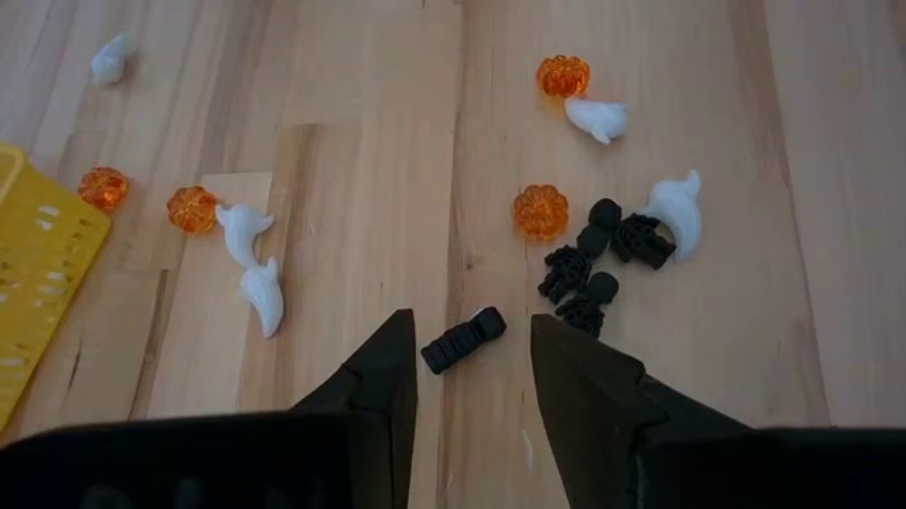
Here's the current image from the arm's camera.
Q: To reach the yellow bin @ x=54, y=228, does the small white ghost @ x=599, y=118 need to go left or right, judging by the image?
A: left
Q: The orange bead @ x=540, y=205 is where the yellow bin @ x=54, y=228 has to end up. Which way does it move, left or right?
A: right
Q: In the picture, does the path from the yellow bin @ x=54, y=228 to the small white ghost go down or up?
A: up
Q: Direction in the image for moving the small white ghost to the orange bead? Answer up or down.
A: down
